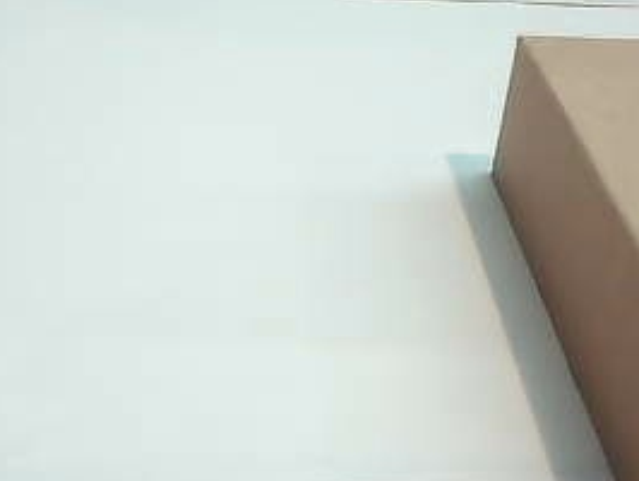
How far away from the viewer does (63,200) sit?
429 millimetres

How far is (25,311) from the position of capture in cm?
36.9

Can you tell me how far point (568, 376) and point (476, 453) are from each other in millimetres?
52

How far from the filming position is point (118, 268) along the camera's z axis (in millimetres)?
395

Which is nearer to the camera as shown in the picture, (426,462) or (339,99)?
(426,462)

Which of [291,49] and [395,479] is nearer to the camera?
[395,479]

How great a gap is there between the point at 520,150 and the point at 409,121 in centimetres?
8.8

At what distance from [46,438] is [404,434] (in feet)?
0.353

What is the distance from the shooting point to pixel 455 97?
54.2 cm

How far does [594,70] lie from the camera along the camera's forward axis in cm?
42.1

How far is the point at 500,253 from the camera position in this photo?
1.413ft

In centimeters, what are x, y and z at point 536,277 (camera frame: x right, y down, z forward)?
(7.9, 1.3, 41.4)

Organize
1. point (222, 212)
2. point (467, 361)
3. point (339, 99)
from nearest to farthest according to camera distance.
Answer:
point (467, 361) → point (222, 212) → point (339, 99)

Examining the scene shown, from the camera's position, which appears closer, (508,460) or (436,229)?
(508,460)

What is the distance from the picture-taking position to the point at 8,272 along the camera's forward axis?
0.387 meters

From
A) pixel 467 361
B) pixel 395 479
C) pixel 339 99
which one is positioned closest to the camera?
pixel 395 479

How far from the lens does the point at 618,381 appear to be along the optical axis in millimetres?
334

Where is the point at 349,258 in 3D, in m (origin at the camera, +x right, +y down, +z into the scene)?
(0.011, 0.007, 0.417)

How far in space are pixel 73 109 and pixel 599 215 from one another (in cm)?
25.1

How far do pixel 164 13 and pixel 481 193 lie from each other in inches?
9.04

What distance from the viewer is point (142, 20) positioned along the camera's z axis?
0.590 m

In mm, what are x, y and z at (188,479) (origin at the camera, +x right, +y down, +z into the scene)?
(-38, 68, 315)

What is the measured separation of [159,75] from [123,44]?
4.1cm
